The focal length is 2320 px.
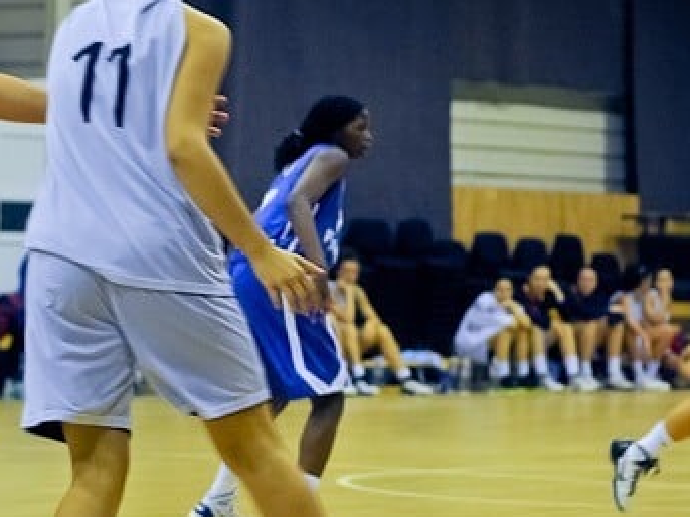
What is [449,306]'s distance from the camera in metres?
21.3

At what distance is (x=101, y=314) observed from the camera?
188 inches

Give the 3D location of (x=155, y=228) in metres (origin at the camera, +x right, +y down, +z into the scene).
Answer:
(-0.39, -0.06, 4.75)

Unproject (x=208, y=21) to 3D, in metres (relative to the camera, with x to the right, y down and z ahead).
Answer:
(-0.28, -0.49, 4.77)

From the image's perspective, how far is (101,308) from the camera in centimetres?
477

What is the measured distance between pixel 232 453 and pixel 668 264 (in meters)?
19.1

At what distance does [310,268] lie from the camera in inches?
208

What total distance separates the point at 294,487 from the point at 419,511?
4.52 m

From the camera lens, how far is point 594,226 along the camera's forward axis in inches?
940

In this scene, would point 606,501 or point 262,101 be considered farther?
point 262,101

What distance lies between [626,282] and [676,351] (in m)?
0.86

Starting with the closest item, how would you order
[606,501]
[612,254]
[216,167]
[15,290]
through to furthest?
[216,167], [606,501], [15,290], [612,254]

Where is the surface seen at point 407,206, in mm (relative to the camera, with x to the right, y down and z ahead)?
(599, -503, 22275)

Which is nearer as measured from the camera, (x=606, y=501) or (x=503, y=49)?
(x=606, y=501)

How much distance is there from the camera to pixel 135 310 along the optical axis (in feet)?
15.6

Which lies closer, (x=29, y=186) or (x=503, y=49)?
(x=29, y=186)

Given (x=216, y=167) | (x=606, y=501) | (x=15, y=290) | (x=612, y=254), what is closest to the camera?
(x=216, y=167)

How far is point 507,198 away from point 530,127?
125 centimetres

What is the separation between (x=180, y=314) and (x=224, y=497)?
3627 millimetres

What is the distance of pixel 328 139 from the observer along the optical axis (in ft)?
27.3

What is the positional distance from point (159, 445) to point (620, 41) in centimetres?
1254

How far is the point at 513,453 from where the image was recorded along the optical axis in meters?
13.0

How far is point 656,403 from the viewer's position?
62.7ft
